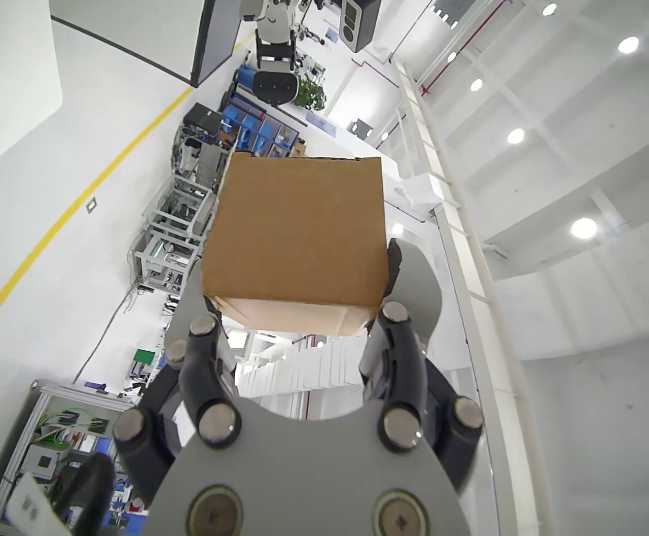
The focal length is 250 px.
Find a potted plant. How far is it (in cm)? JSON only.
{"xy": [310, 97], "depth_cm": 468.1}
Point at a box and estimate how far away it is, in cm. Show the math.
Position in the image: (296, 256)
Opposite edges: (207, 240), (385, 247)
Size in the image = √((385 - 207)² + (247 - 240)²) = 178 px
Real size ≈ 7.8 cm
Depth = focal length × real size / size in the image = 250 × 7.8 / 178 = 11.0 cm
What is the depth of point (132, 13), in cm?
62.9
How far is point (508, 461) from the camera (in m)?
2.517
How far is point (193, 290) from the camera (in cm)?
10.2
